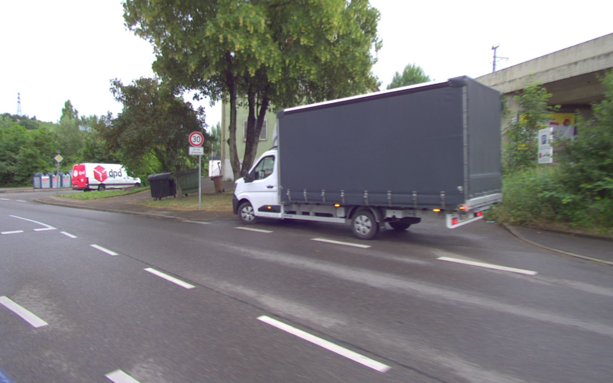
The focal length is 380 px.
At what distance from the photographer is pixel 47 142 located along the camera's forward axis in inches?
1979

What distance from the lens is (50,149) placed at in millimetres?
49423

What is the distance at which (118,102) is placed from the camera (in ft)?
56.4

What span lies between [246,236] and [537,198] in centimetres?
793

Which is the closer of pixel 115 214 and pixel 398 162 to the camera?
pixel 398 162

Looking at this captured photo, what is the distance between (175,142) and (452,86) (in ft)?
46.4

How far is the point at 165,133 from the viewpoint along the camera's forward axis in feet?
57.1

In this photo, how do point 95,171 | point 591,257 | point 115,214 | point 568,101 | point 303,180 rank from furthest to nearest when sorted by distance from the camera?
point 95,171 → point 568,101 → point 115,214 → point 303,180 → point 591,257

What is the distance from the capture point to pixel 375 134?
831 centimetres

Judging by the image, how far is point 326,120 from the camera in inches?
360

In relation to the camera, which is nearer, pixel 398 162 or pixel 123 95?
pixel 398 162

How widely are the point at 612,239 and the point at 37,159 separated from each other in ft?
177

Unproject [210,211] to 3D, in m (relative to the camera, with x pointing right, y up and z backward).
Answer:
(-3.86, -0.78, -14.84)

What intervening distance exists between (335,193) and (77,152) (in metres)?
48.2

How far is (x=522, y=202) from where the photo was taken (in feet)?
33.8

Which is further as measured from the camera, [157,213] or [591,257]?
[157,213]

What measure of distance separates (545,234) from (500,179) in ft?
5.88

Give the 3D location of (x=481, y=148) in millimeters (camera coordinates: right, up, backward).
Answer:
(3429, 838, -7605)

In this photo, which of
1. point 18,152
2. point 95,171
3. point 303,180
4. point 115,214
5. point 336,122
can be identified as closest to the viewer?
point 336,122

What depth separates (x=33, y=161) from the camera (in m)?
43.9

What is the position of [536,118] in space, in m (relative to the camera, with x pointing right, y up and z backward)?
(8.96, 2.78, -15.16)

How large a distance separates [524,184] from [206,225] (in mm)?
9177

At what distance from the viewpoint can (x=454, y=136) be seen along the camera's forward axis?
721 centimetres
